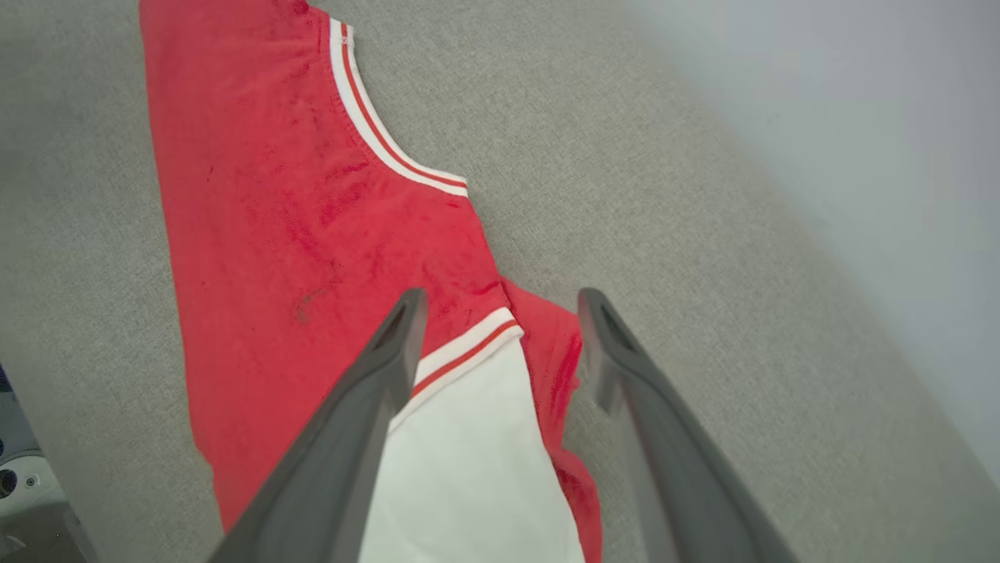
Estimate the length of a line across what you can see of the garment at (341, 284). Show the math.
Physical span ≈ 18.0 cm
Opposite edges: (178, 307), (493, 264)
Span in pixels = √((493 - 178)² + (307 - 264)²) = 318 px
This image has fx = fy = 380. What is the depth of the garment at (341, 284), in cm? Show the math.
Depth = focal length · physical span / span in pixels = 380 · 18.0 / 318 = 21.5 cm
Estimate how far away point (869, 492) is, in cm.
25.1
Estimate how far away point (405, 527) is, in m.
0.190
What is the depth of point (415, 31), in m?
0.270
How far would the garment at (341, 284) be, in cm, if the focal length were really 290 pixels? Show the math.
Depth = focal length · physical span / span in pixels = 290 · 18.0 / 318 = 16.4 cm
